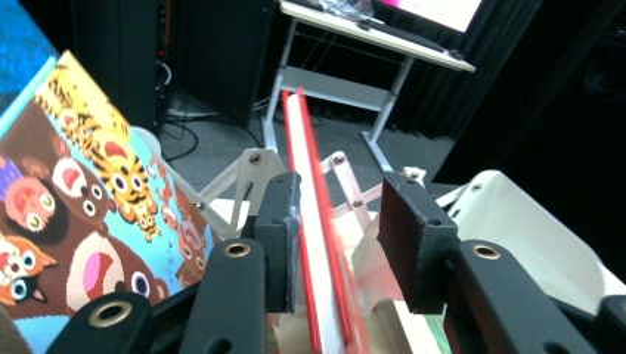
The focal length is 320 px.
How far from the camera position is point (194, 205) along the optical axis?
0.221 meters

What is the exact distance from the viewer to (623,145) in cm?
122.4

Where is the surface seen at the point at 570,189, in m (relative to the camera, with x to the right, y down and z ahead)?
(1.112, 0.054, 1.372)

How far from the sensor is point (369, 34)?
59.26 inches

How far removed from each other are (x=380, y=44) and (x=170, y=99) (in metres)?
1.121

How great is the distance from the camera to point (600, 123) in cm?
130.9

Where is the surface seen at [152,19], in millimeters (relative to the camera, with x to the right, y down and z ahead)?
(-591, -580, 1172)

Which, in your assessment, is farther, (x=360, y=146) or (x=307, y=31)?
(x=360, y=146)

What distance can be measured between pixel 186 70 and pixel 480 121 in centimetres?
155.5

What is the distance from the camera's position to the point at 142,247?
0.135 meters

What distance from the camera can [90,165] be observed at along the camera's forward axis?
0.402 feet

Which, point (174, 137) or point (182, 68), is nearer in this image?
point (174, 137)

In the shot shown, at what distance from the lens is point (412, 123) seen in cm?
256.7

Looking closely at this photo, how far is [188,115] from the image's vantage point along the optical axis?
1.755m

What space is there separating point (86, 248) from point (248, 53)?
1563 mm

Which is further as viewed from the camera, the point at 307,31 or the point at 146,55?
the point at 307,31

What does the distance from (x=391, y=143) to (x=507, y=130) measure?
885 millimetres
